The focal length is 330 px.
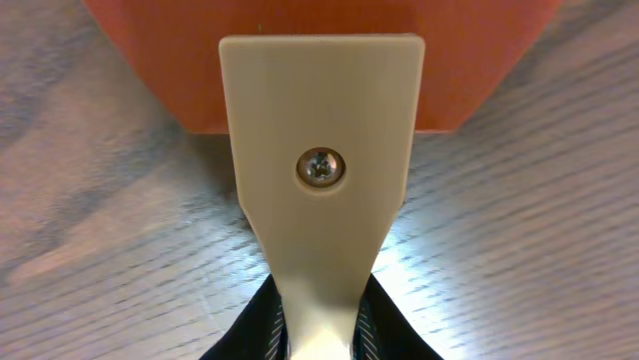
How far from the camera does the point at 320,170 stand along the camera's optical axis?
0.211 ft

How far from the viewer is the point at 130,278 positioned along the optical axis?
9.6 cm

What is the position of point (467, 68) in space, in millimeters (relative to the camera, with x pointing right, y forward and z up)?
(32, 68, 23)

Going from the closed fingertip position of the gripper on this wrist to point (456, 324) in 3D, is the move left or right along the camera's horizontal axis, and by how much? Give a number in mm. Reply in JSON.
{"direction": "right", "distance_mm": 45}

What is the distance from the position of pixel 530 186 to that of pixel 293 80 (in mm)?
66

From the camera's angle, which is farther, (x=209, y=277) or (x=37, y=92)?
(x=209, y=277)

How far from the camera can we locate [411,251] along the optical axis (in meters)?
0.090

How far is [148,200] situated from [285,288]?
0.042 metres

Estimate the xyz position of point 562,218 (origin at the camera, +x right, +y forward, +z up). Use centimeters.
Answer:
(6.5, 8.5, -1.1)

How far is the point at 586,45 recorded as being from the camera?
0.217 ft

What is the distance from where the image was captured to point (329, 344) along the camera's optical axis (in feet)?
0.279

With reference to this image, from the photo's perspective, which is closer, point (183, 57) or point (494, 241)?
point (183, 57)

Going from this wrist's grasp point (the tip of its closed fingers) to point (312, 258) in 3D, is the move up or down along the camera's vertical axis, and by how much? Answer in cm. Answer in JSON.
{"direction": "up", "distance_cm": 1.7}

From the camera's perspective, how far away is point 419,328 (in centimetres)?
10.4

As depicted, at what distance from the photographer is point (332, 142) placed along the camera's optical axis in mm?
60

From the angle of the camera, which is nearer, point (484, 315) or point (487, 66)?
point (487, 66)

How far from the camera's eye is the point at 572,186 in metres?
0.081

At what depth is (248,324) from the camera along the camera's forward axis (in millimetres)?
64

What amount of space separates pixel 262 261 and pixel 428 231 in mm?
47

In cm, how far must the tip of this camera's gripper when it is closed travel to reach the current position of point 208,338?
4.3

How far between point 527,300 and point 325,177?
8.1 centimetres

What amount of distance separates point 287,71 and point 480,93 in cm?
4.4

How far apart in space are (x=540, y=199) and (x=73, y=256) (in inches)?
5.10

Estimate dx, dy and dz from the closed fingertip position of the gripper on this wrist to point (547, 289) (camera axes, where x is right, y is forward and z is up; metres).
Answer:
(0.070, 0.002, 0.001)

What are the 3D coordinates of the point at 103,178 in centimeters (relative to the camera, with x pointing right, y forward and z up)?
(-5.4, 8.1, 0.0)
